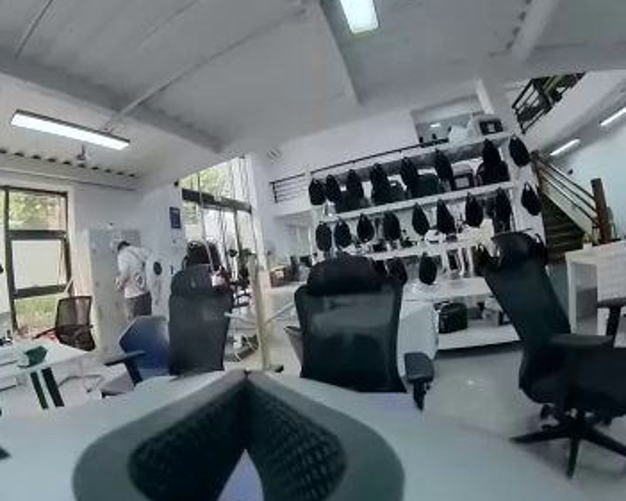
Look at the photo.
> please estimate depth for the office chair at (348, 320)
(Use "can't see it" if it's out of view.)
1.3 meters
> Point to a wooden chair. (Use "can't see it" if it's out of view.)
can't see it
